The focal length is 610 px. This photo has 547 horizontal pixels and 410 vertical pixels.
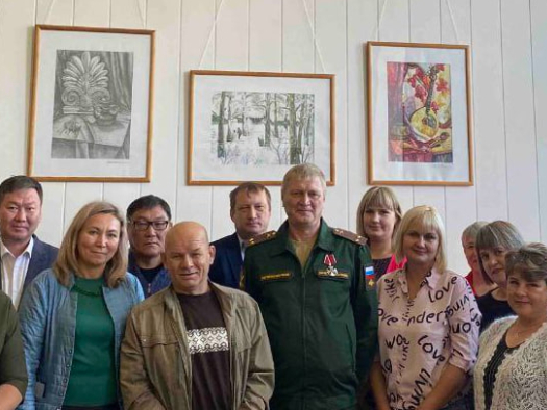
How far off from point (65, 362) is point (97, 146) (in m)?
1.65

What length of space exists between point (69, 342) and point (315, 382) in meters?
0.78

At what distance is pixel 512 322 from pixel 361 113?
1.85 meters

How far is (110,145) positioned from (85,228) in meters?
1.40

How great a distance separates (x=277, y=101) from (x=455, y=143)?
1064 mm

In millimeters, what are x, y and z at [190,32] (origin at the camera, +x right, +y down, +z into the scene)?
(-468, -965, 3414)

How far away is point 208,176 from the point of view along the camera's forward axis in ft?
10.9

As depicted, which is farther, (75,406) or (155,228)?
(155,228)

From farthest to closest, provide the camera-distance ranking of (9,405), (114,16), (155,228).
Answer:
1. (114,16)
2. (155,228)
3. (9,405)

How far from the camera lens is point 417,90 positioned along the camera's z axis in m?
3.64

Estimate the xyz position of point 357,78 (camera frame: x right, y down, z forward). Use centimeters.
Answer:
(48, -73, 359)

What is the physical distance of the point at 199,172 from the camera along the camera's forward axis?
3.32m

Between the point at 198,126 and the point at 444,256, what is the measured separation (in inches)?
66.0

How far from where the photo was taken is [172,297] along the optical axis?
6.18 ft

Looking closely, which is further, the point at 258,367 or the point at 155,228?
the point at 155,228

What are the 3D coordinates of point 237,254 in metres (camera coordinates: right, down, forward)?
(-0.16, 0.21, 2.59)

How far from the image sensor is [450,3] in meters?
3.77

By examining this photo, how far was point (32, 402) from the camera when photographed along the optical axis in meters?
1.79

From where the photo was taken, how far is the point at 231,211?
270 cm

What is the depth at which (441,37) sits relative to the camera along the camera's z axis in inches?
147

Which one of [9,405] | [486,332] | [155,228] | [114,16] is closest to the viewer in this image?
[9,405]

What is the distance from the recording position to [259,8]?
3514 mm

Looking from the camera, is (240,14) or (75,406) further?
(240,14)
